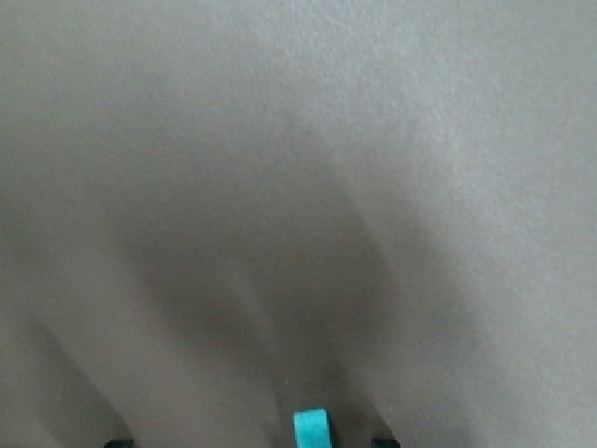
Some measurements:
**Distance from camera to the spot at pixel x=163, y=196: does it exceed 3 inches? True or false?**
True

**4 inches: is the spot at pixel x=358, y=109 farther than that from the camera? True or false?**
True

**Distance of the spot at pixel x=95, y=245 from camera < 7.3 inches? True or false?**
True

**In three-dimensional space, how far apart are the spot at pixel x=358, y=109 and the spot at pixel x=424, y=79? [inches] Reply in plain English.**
Taking depth into account, the spot at pixel x=358, y=109 and the spot at pixel x=424, y=79 are 0.7 inches apart.

